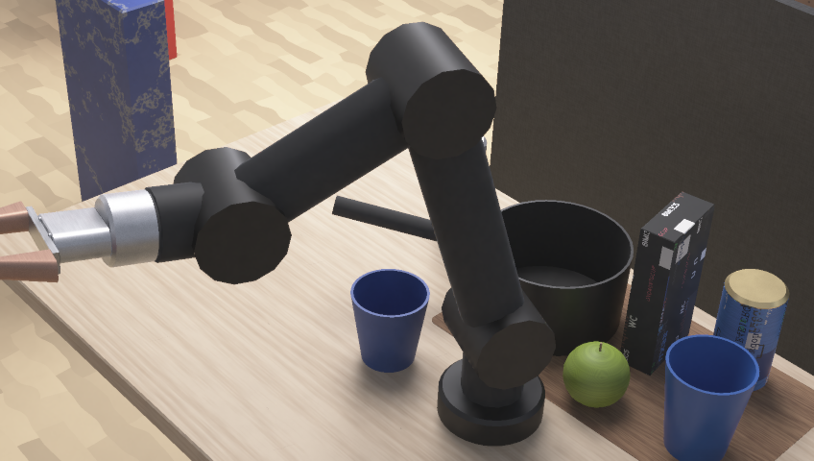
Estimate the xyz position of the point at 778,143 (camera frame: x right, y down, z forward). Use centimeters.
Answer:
(50.5, -11.8, 175.3)

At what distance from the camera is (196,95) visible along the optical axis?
3.25m

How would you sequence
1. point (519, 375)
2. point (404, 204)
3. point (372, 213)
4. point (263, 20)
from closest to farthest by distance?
point (519, 375), point (372, 213), point (404, 204), point (263, 20)

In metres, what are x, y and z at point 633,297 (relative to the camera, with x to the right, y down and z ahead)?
(0.238, 0.070, 1.360)

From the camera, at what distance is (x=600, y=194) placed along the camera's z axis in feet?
6.72

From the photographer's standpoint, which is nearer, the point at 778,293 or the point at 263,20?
the point at 778,293

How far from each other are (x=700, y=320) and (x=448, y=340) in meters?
0.29

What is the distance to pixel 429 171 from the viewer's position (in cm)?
111.4

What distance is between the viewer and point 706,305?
6.450 ft

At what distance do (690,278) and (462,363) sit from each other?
0.27m

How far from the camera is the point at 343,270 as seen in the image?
1.53 metres

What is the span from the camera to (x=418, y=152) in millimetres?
1067

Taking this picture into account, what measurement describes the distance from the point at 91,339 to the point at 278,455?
0.911 feet

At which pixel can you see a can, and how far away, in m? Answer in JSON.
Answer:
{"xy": [753, 315], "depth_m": 1.315}

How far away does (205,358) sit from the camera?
54.92 inches

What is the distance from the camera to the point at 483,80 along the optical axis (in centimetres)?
105.0

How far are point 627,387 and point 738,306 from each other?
140mm

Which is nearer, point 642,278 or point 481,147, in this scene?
point 481,147
